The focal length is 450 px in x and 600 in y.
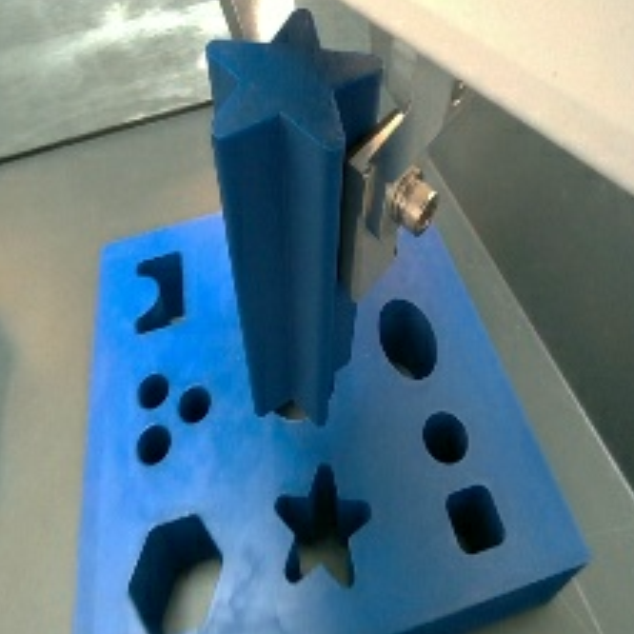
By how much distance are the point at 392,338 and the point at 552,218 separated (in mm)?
125

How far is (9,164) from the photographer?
459mm

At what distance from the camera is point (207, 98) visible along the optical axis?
1.598ft

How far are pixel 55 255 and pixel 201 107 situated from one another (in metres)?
0.199

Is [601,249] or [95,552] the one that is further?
[601,249]

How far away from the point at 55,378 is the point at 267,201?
11.20 inches

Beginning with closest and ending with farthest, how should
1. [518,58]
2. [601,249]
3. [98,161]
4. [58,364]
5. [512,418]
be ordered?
1. [518,58]
2. [512,418]
3. [601,249]
4. [58,364]
5. [98,161]

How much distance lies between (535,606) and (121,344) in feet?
0.842

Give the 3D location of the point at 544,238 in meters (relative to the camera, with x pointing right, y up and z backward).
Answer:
(0.157, 0.041, -0.312)

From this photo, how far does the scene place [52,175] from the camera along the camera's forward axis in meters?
0.444

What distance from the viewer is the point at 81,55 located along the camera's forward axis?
1.519 ft

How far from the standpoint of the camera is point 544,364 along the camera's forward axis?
0.307 meters

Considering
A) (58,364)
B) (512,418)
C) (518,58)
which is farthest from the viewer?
(58,364)

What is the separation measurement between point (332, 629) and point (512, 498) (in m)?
0.096

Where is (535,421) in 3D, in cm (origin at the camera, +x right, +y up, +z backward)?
(13.9, -5.0, -28.7)

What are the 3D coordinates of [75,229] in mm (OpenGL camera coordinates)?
(-222, 60, -400)

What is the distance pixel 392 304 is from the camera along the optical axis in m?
0.278

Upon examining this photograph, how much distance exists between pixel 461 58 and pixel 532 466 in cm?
19.2

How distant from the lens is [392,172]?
0.356 ft

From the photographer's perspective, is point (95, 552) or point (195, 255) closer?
point (95, 552)

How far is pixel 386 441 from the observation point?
0.231 metres

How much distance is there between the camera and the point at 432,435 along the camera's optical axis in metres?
0.247

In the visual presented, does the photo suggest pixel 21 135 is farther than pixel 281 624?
Yes
